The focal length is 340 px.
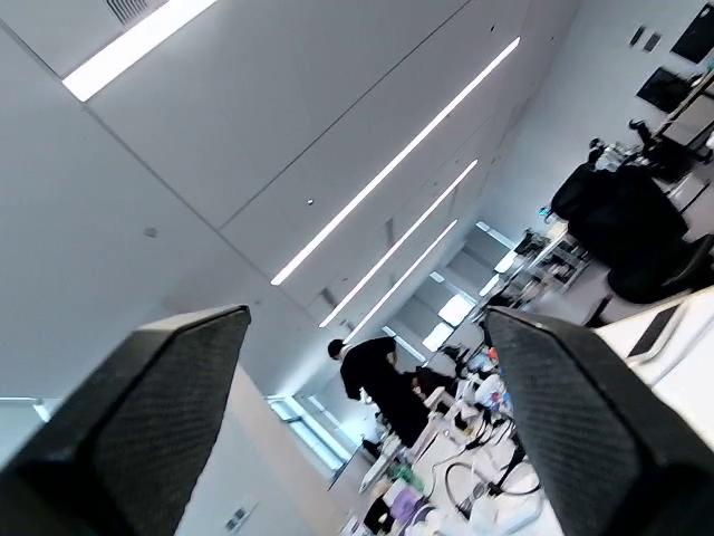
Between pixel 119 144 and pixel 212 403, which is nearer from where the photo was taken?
pixel 212 403

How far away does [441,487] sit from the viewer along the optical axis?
1038 mm

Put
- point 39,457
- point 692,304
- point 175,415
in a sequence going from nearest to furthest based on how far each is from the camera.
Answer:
point 39,457 → point 175,415 → point 692,304

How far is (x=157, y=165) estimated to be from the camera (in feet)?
6.21

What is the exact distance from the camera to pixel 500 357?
8.9cm

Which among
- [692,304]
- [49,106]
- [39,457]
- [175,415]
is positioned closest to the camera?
[39,457]

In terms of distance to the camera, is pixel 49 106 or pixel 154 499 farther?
pixel 49 106

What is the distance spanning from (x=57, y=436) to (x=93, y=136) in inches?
83.67

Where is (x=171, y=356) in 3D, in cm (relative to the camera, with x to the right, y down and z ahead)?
(-3.6, 1.2, 6.3)

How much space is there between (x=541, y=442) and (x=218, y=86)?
2.27m

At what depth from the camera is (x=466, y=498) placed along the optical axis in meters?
0.80

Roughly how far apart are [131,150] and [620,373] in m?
2.23

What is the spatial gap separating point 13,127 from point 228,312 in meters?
2.04

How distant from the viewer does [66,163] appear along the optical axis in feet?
5.21

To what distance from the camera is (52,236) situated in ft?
5.72

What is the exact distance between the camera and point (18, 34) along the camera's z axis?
1210mm

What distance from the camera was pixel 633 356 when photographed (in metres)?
0.68

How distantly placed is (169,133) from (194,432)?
2211 mm

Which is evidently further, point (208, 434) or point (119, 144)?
point (119, 144)

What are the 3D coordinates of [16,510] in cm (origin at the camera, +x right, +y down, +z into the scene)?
(-4.3, 2.7, 4.1)

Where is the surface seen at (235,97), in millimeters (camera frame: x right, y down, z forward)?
(-734, -1113, 1941)

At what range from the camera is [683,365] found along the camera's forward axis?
54.8 centimetres

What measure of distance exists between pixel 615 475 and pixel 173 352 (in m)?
0.08
